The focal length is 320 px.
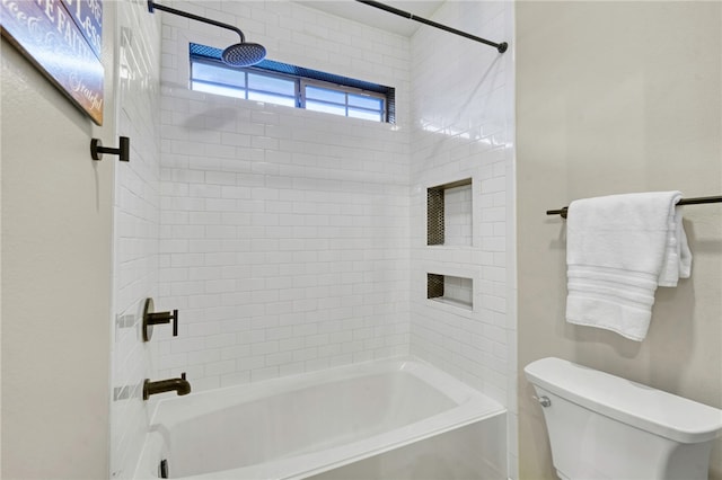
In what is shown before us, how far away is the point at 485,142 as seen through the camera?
6.25 feet

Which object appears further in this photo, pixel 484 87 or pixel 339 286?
pixel 339 286

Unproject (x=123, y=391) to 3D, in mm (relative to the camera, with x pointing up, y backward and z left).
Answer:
(-465, -984, 728)

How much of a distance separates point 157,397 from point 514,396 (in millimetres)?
2010

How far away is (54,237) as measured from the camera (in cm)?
53

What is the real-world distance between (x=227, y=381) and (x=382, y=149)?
6.50 feet

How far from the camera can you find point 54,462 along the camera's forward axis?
51 cm

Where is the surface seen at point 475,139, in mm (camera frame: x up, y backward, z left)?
(622, -1979, -705)

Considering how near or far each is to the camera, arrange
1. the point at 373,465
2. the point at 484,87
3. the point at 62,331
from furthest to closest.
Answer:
the point at 484,87 > the point at 373,465 > the point at 62,331

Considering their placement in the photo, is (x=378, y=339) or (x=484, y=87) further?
(x=378, y=339)

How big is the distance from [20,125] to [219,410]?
1890mm

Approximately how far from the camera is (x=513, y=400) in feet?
5.63

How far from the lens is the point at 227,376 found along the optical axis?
2062 mm

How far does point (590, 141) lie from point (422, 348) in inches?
67.6

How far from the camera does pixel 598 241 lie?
122 cm

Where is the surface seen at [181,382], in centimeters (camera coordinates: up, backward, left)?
(-57, -128, 72)

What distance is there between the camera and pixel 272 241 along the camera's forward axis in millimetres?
2189

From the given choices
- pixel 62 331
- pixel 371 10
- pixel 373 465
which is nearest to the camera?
pixel 62 331

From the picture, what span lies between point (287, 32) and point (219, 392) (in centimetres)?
245

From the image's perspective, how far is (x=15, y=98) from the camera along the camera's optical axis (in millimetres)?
409

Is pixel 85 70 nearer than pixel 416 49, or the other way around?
pixel 85 70

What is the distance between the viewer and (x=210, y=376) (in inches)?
79.7

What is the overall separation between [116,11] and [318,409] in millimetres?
2200
